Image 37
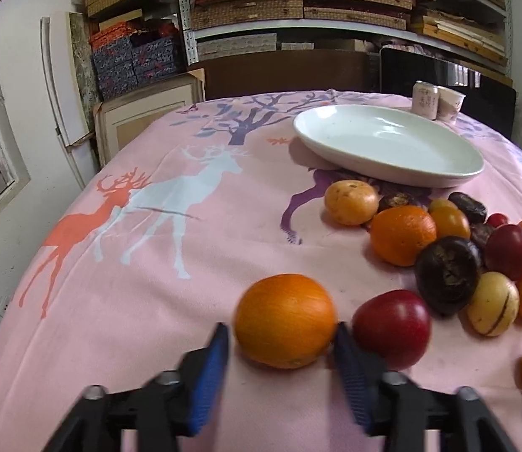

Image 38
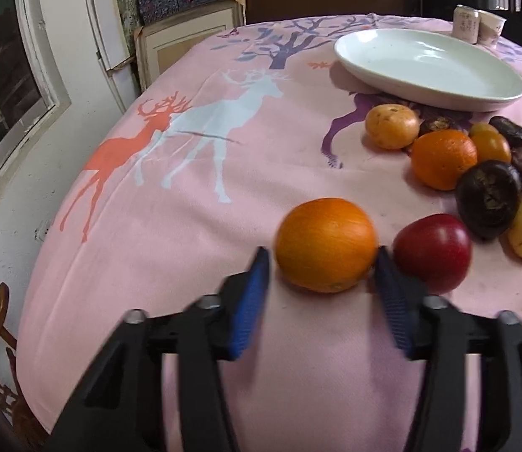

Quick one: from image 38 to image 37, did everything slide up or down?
down
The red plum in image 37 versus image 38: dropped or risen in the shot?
dropped
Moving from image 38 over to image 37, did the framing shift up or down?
up
